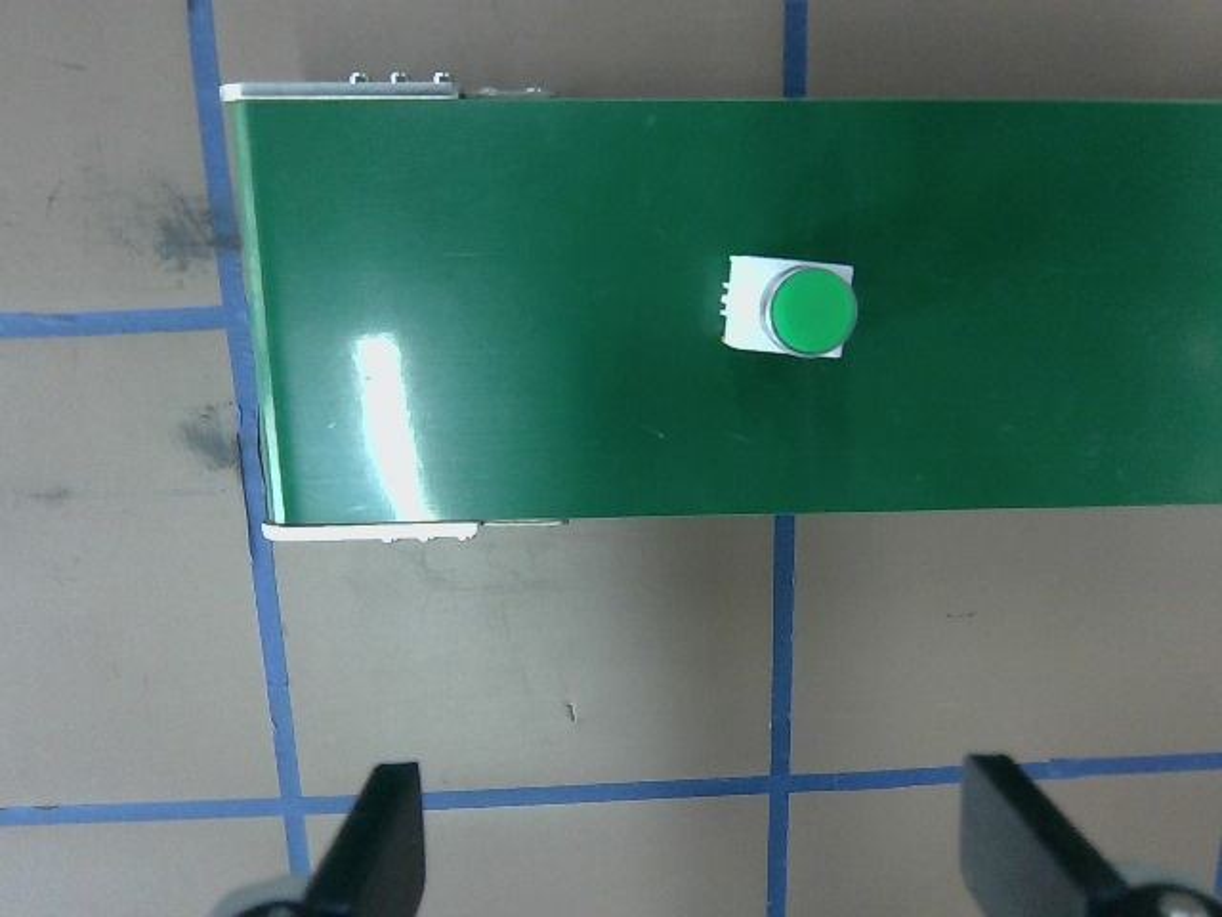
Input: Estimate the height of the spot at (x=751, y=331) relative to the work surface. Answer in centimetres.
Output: 7.6cm
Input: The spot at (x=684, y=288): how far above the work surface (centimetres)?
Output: 6.7cm
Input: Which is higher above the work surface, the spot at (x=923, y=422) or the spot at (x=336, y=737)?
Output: the spot at (x=923, y=422)
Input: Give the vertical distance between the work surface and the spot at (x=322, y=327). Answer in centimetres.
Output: 6.6cm
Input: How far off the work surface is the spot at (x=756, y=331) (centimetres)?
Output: 7.7cm
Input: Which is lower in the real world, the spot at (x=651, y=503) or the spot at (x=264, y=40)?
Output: the spot at (x=264, y=40)
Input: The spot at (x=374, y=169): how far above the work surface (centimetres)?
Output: 6.8cm
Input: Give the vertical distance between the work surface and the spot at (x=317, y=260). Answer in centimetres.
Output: 6.7cm
